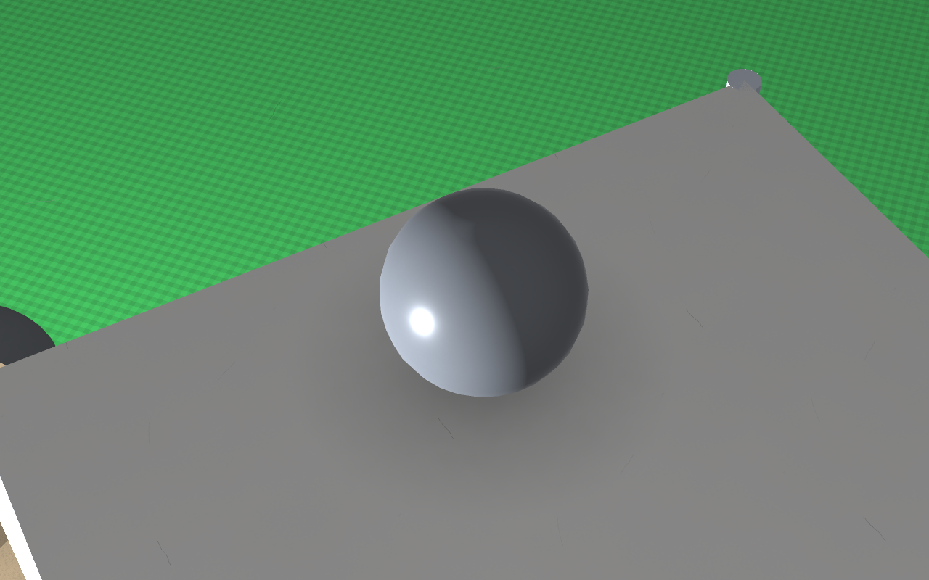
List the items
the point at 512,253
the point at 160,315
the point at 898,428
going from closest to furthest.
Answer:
the point at 512,253 < the point at 898,428 < the point at 160,315

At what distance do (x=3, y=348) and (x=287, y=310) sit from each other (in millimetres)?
756

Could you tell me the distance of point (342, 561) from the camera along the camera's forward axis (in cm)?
44.8

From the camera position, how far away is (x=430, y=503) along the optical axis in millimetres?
462

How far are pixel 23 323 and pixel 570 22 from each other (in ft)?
2.04

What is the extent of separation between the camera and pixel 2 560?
107.8cm

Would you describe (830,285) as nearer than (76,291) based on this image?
Yes

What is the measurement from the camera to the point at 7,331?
1209mm

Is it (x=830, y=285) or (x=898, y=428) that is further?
(x=830, y=285)

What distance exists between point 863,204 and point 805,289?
0.165 ft

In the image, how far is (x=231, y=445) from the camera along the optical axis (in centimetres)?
47.7

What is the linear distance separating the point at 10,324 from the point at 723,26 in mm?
746

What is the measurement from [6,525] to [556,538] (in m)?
0.22

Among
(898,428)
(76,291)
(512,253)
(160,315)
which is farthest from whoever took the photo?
(76,291)

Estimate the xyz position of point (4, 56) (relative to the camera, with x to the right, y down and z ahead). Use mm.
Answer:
(-454, -230, 1465)

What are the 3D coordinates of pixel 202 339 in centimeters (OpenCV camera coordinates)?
(-8.9, 1.7, 50.7)

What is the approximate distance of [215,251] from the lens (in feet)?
4.22

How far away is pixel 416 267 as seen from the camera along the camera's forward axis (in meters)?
0.45

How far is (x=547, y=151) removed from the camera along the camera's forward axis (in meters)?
1.36

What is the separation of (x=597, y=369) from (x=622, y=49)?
100.6 centimetres

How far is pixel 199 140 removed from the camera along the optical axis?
138.0 centimetres

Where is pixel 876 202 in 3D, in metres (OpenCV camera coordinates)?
(0.365, -0.078, 1.316)

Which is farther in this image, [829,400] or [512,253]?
[829,400]
